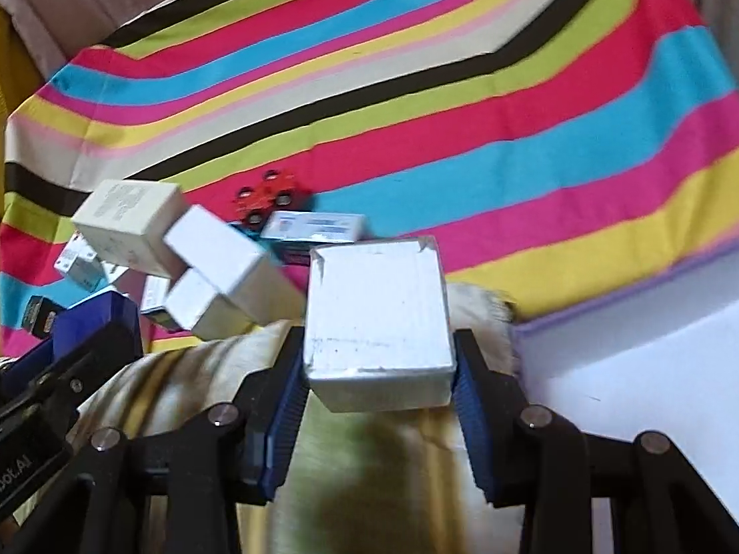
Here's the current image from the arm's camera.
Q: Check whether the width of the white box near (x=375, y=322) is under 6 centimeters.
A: Yep.
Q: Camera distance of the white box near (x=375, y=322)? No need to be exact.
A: ~4 inches.
